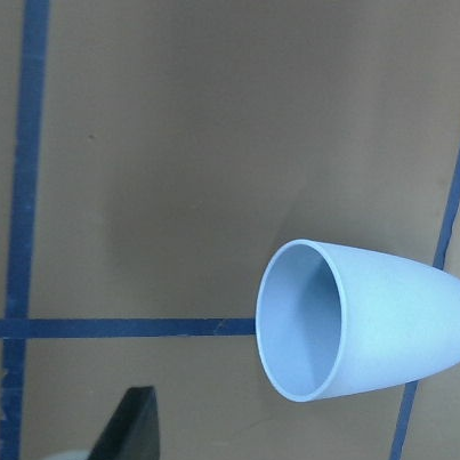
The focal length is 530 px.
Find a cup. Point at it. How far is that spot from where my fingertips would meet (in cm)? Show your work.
Where the fingertips would meet: pixel (316, 401), depth ≈ 15.9 cm
Cup: pixel (353, 320), depth ≈ 22.6 cm
Ahead = object depth - fingertip depth = 22.6 - 15.9 = 6.7 cm
Right of the fingertips ≈ 2.0 cm
Down from the fingertips ≈ -1.8 cm
Straight-line distance = √(ahead² + right² + down²) = √(6.7² + 2.0² + (-1.8)²) = 7.2 cm
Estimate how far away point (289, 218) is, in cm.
28.8
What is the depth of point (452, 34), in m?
0.298
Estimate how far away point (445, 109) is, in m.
0.310
